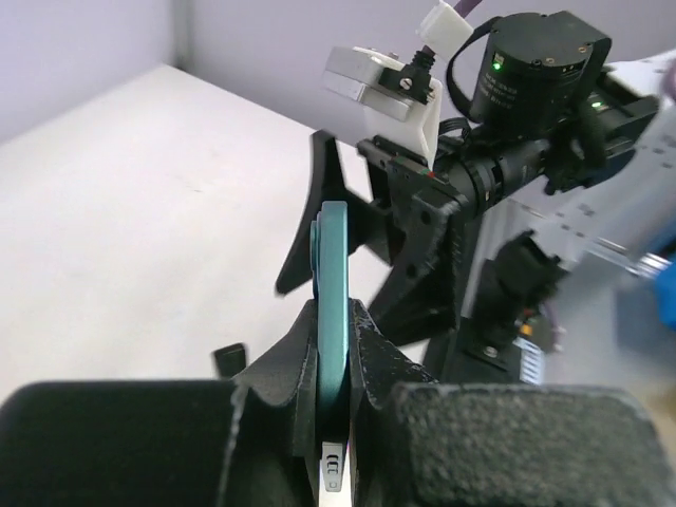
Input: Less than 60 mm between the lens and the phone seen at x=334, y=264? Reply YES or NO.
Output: NO
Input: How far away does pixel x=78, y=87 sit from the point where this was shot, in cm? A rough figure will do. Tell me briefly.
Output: From the lens, pixel x=78, y=87 is about 70 cm away.
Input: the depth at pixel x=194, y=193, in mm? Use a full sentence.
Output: From where the picture was taken, pixel x=194, y=193 is about 652 mm away.
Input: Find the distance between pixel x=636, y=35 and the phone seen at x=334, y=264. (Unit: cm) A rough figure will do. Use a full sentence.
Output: In the real scene, pixel x=636, y=35 and the phone seen at x=334, y=264 are separated by 76 cm, point to point.
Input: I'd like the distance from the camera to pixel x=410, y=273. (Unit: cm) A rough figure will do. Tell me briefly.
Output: Pixel x=410, y=273 is at a depth of 24 cm.
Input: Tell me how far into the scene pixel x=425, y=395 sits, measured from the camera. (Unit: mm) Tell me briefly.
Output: In camera coordinates, pixel x=425, y=395 has a depth of 34 mm.
